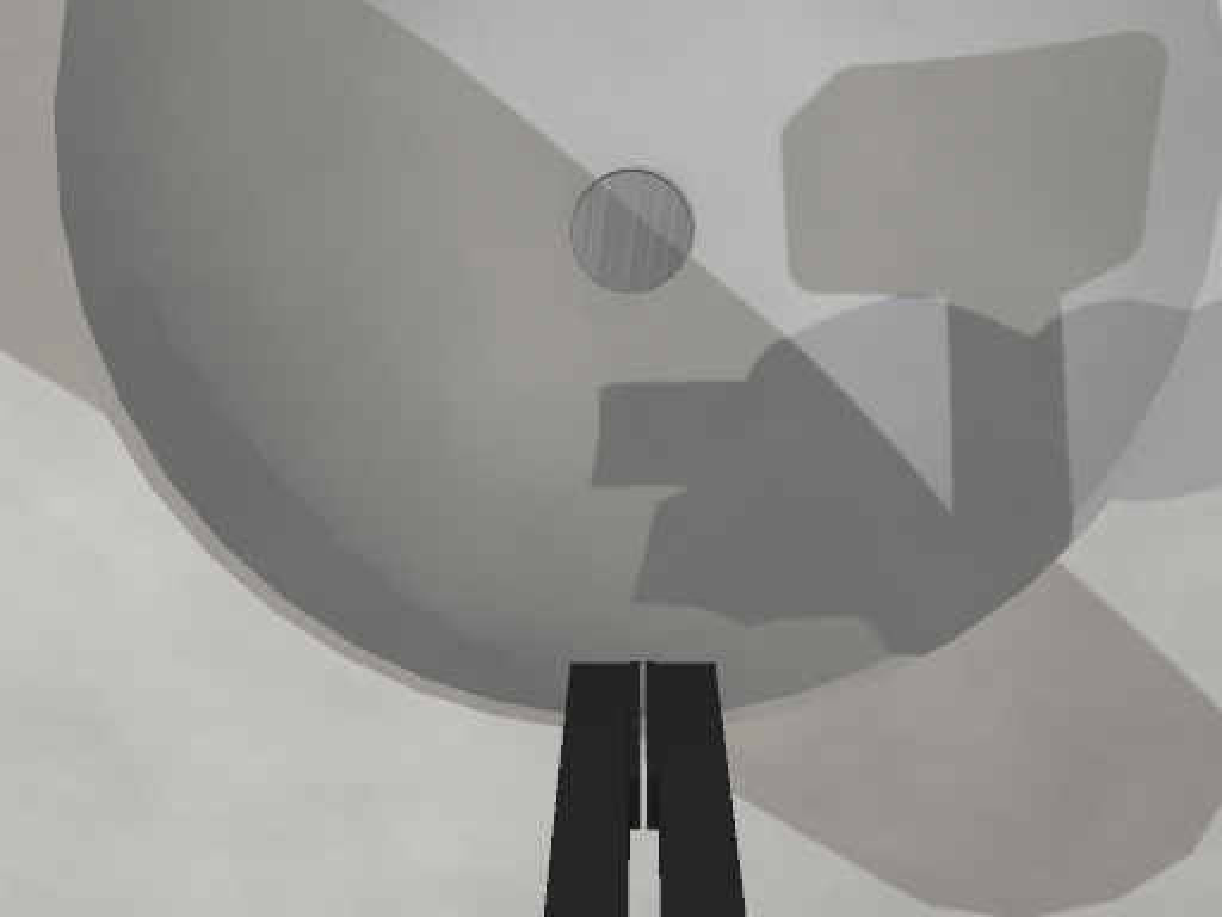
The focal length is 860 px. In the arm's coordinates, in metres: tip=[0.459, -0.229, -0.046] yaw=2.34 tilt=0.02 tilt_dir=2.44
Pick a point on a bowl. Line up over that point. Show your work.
Bowl: pixel (693, 433)
Going straight down, the gripper lands at: (638, 584)
Offset right in the picture ~ 0.011 m
Offset up in the picture ~ 0.021 m
Picture right, in the arm's axes = (cos(yaw), sin(yaw)) = (cos(2.34), sin(2.34)) = (-0.696, 0.718)
Picture up, in the arm's axes = (-sin(yaw), cos(yaw)) = (-0.718, -0.696)
Move = offset right * picture right + offset up * picture up = 0.011 * (-0.696, 0.718) + 0.021 * (-0.718, -0.696) = (-0.023, -0.007) m
Target = tip + move = (0.459, -0.229) + (-0.023, -0.007) = (0.436, -0.236) m
Distance to move = sqrt((-0.023)**2 + (-0.007)**2) = 0.024 m
Lined up before the move (within 0.02 m)? 0.024 >= 0.02, so no
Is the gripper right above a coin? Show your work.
Coin: pixel (631, 230)
Going straight down, the gripper lands at: (638, 584)
Offset right in the picture ~ 0.000 m
Offset up in the picture ~ 0.059 m
Picture right, in the arm's axes = (cos(yaw), sin(yaw)) = (cos(2.34), sin(2.34)) = (-0.696, 0.718)
Picture up, in the arm's axes = (-sin(yaw), cos(yaw)) = (-0.718, -0.696)
Move = offset right * picture right + offset up * picture up = 0.000 * (-0.696, 0.718) + 0.059 * (-0.718, -0.696) = (-0.042, -0.041) m
Target = tip + move = (0.459, -0.229) + (-0.042, -0.041) = (0.417, -0.270) m
Distance to move = sqrt((-0.042)**2 + (-0.041)**2) = 0.059 m
Lined up (within 0.02 m)? 0.059 >= 0.02, so no
